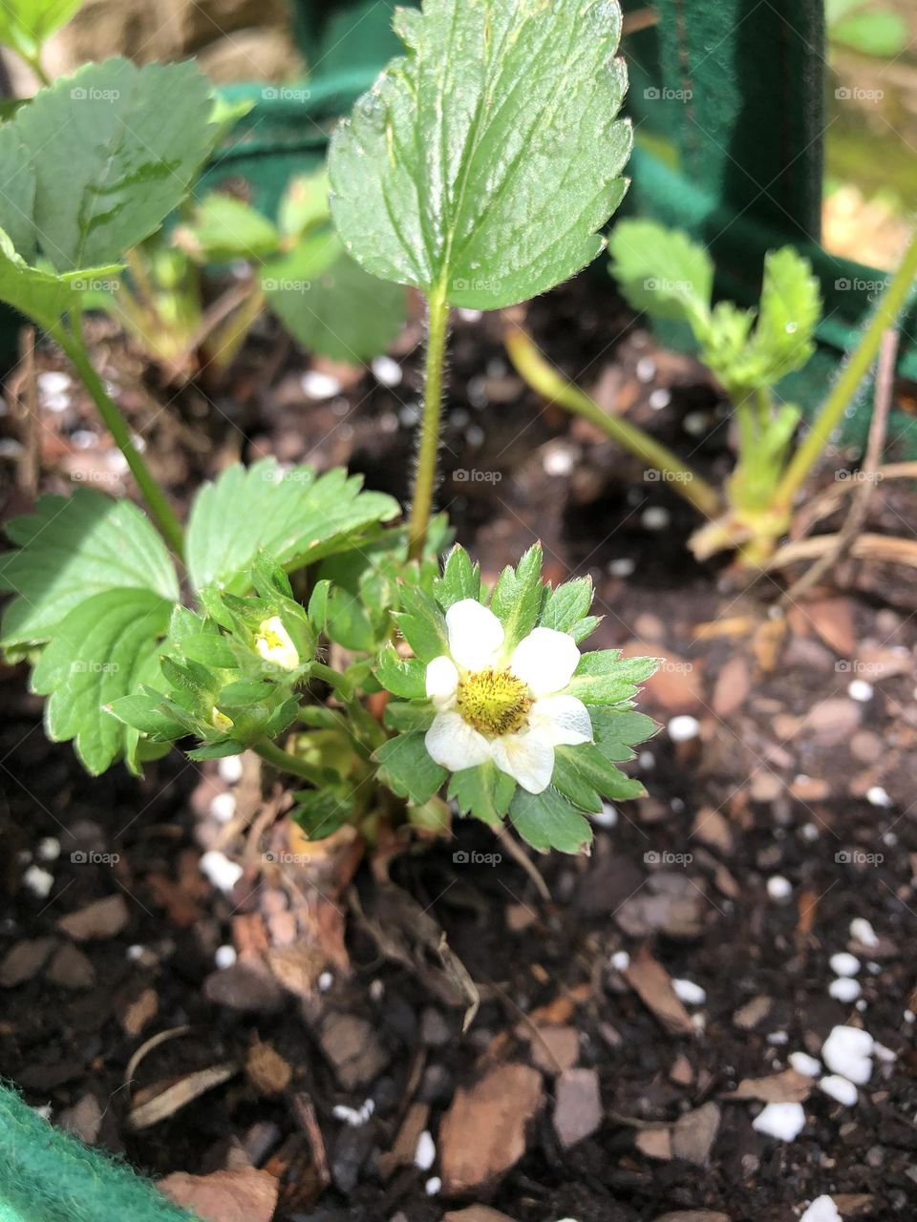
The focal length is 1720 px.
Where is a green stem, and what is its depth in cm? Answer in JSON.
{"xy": [429, 422], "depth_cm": 25.8}
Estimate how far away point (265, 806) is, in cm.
27.2
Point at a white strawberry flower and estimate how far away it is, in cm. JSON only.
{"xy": [502, 699], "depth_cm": 22.0}
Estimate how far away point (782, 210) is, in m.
0.31
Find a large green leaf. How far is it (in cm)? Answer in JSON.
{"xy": [276, 519], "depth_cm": 25.1}
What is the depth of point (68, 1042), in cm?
25.0
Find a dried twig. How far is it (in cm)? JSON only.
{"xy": [865, 476], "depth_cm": 29.4}
